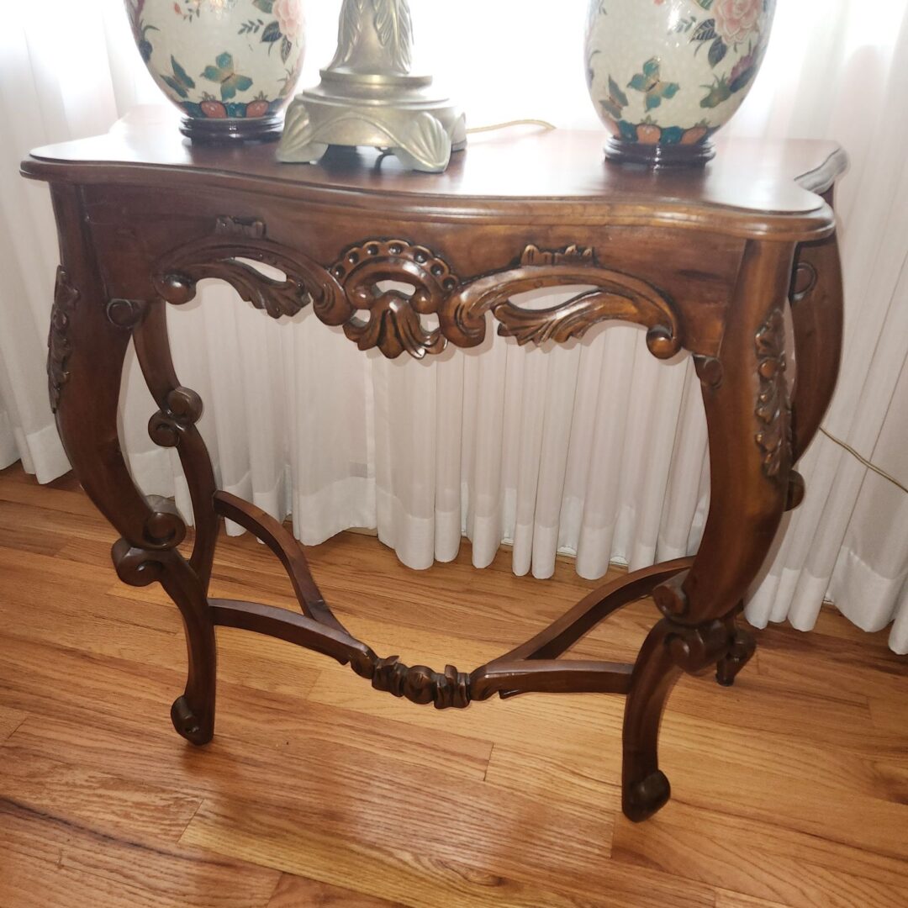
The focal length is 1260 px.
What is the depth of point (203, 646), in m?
1.81
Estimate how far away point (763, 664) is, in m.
2.10
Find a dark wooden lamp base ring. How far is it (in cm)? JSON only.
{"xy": [659, 154], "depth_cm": 139.9}
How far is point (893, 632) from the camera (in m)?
2.09
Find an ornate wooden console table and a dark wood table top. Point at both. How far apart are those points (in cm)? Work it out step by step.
Ornate wooden console table: at (467, 282), depth ~ 132.8 cm
Dark wood table top: at (480, 176), depth ~ 134.8 cm
Offset across the image ~ 11.7 cm
Depth offset = 134.8 - 132.8 = 2.0 cm
Straight-line distance = sqrt(offset across the image**2 + depth offset**2) = sqrt(11.7**2 + 2.0**2) = 11.9 cm
